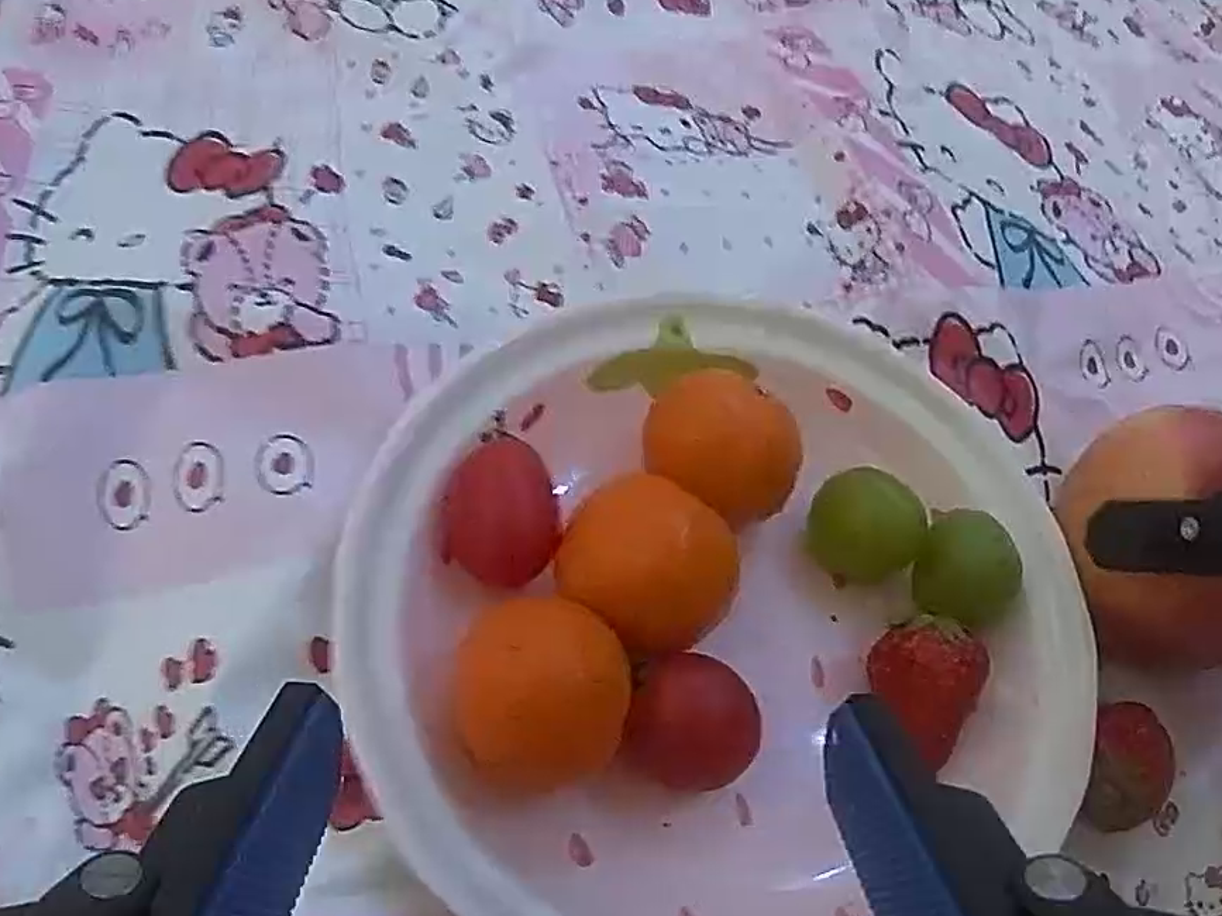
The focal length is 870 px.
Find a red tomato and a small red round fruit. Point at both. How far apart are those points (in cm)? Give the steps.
Red tomato: at (501, 513), depth ≈ 20.4 cm
Small red round fruit: at (696, 723), depth ≈ 18.6 cm
Offset across the image ≈ 6.4 cm
Depth offset = 20.4 - 18.6 = 1.8 cm
Total distance = sqrt(offset across the image^2 + depth offset^2) = sqrt(6.4^2 + 1.8^2) = 6.6 cm
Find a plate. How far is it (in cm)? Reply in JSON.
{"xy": [712, 915], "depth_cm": 18.0}
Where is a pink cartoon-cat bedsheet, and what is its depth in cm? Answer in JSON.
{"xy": [23, 354], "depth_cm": 20.4}
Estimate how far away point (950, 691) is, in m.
0.197
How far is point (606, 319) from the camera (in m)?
0.242
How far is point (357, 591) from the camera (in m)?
0.190
